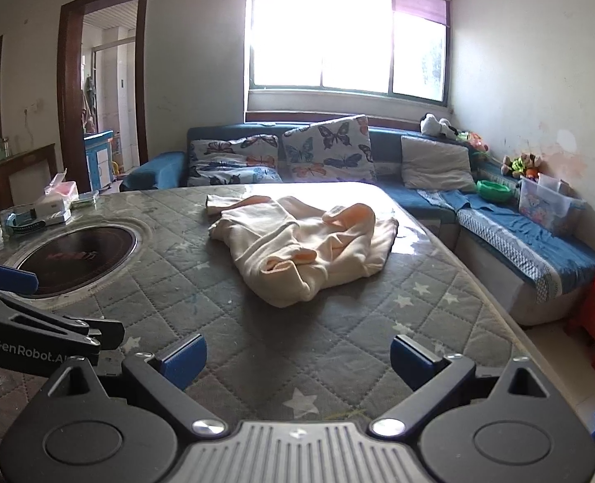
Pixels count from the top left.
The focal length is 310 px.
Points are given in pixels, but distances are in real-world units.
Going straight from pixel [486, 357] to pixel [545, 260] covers 132.2 cm.
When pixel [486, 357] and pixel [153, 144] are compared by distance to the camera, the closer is pixel [486, 357].
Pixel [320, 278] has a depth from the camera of 33.2 cm.
